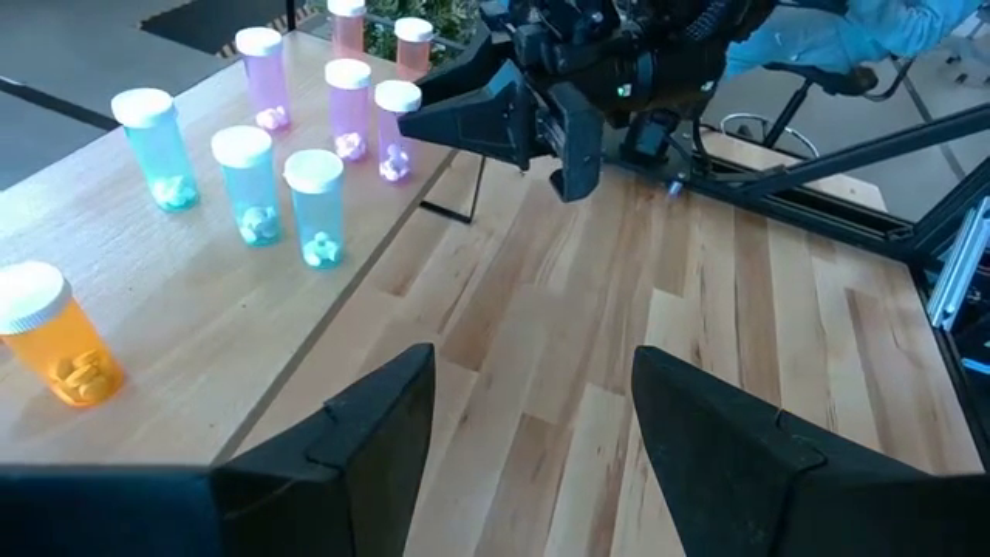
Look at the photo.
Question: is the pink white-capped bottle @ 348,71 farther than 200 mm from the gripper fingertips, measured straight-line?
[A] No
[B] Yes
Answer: [B]

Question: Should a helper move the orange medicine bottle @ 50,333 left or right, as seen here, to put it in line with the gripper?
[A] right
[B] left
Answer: [A]

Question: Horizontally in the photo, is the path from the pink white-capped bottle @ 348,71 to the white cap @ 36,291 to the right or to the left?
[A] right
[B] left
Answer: [B]

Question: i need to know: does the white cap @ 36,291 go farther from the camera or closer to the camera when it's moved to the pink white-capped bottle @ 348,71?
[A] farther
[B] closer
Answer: [A]

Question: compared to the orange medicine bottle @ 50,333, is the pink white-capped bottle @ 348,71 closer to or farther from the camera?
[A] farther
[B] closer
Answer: [A]

